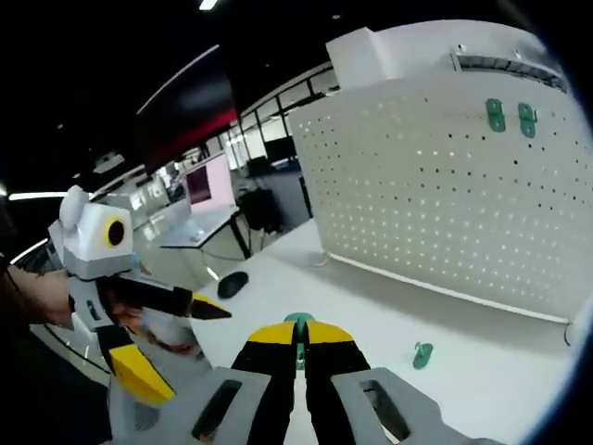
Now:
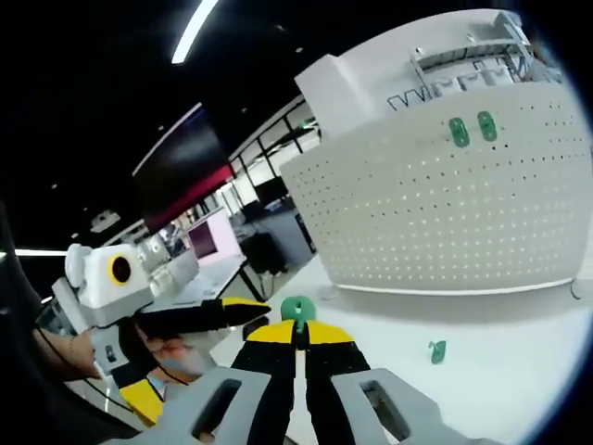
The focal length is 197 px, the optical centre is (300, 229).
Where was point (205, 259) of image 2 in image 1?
[198, 204]
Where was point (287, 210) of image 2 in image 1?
[292, 171]
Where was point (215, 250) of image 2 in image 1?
[209, 197]
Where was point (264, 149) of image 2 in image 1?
[281, 108]
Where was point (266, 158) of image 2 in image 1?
[282, 118]
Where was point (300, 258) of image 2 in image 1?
[296, 219]
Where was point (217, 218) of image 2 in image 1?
[216, 163]
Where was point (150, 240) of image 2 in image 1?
[152, 185]
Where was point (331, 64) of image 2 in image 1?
[367, 37]
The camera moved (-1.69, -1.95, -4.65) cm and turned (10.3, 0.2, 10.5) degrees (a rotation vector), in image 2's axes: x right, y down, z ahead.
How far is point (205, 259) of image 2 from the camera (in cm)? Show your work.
In image 1: (198, 204)
Lens distortion: too large to triangulate
Depth ≈ 89.6 cm
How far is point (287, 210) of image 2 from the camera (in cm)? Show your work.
In image 1: (292, 171)
Lens distortion: small
Corrected for the turn = (292, 171) rotated by (-10.3, -0.2, -10.5) degrees = (285, 210)
Shift in x = 285 - 287 = -2 px, too small to triangulate
Depth ≈ 253.6 cm
